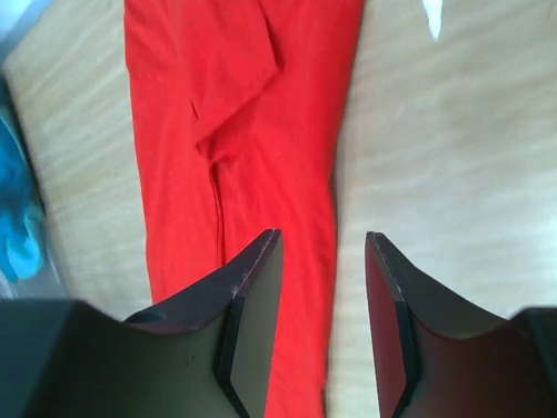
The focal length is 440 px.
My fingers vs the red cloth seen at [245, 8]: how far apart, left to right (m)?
Left 0.057 metres
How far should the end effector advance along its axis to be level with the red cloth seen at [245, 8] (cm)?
20.5 centimetres
